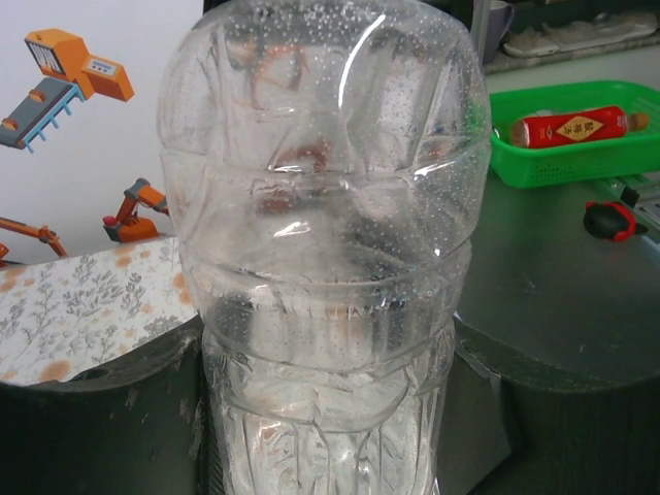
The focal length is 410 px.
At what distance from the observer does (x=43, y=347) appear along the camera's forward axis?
23.09 inches

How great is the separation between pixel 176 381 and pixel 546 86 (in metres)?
0.963

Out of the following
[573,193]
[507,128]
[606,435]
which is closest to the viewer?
[606,435]

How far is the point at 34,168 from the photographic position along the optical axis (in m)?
0.698

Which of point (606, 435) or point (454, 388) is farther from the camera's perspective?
point (454, 388)

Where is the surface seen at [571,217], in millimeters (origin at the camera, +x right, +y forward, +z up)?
(413, 674, 53)

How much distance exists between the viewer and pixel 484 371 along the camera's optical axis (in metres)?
0.082

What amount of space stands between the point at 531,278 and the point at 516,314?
0.074 meters

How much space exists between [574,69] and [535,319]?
61.7 centimetres

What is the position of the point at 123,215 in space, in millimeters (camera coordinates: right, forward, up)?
(-398, 787, 65)

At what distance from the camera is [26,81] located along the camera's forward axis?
2.012ft

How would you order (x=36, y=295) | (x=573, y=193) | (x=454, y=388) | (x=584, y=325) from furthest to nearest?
1. (x=573, y=193)
2. (x=36, y=295)
3. (x=584, y=325)
4. (x=454, y=388)

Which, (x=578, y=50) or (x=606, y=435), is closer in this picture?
(x=606, y=435)

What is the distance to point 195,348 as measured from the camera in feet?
0.332

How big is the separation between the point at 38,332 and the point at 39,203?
10.42 inches

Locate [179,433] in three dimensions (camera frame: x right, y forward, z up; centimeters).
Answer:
(-3.1, 8.6, -4.0)

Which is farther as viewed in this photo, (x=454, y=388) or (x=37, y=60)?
(x=37, y=60)

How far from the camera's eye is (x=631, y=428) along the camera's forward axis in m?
0.044

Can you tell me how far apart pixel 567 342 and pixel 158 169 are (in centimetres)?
71.0

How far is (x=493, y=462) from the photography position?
0.248 ft

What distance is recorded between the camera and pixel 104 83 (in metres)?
0.634

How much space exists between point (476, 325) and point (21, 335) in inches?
26.32

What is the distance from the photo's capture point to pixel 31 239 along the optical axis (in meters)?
0.782
